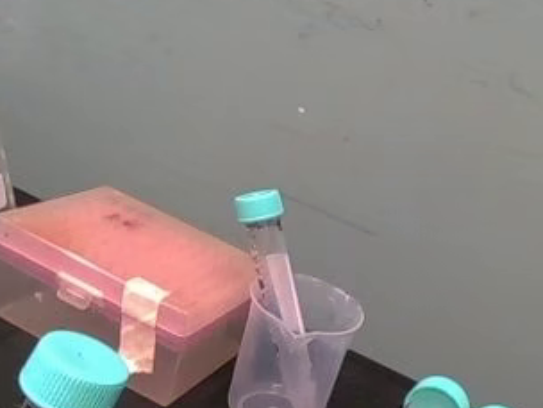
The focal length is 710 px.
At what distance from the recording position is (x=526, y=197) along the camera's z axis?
23.79 inches

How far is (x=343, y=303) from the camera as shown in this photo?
1.120 feet

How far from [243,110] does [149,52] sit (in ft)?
0.40

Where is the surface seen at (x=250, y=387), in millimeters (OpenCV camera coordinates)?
(-10, 88, 335)

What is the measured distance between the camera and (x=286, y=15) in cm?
68.8

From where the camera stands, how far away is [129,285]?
33.5 centimetres

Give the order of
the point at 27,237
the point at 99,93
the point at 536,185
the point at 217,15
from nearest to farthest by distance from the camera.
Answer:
the point at 27,237, the point at 536,185, the point at 217,15, the point at 99,93

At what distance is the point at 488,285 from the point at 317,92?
0.24m

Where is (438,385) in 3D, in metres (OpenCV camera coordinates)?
(0.086, 0.093, 0.349)

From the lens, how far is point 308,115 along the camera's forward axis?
697 mm

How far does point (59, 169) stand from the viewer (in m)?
0.87

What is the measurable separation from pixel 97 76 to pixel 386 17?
13.16 inches

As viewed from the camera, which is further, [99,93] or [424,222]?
[99,93]

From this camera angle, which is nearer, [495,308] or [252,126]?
[495,308]

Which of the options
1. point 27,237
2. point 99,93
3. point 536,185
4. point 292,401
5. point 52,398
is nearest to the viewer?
point 52,398

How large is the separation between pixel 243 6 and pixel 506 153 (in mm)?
287

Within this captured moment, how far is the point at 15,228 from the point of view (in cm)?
36.3

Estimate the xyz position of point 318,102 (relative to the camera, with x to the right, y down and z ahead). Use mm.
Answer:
(47, -95, 689)

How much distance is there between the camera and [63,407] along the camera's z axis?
0.15 meters

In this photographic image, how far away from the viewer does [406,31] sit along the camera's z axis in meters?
0.63

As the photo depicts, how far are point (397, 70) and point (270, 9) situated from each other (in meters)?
0.14

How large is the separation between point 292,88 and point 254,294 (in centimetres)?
40.2

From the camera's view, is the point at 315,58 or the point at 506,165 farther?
the point at 315,58
